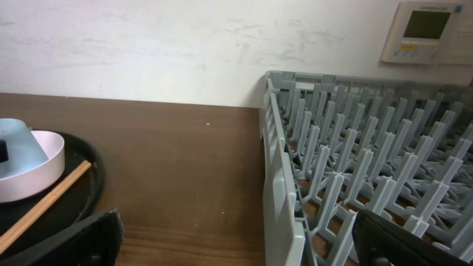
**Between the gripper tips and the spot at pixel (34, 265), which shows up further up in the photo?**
The gripper tips.

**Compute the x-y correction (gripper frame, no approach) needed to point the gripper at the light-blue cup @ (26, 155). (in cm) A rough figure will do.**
Left: 27 centimetres / down: 8 centimetres.

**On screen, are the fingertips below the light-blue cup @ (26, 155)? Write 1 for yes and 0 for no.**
1.

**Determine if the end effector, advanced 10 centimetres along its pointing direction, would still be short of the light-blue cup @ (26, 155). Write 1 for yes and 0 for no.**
1

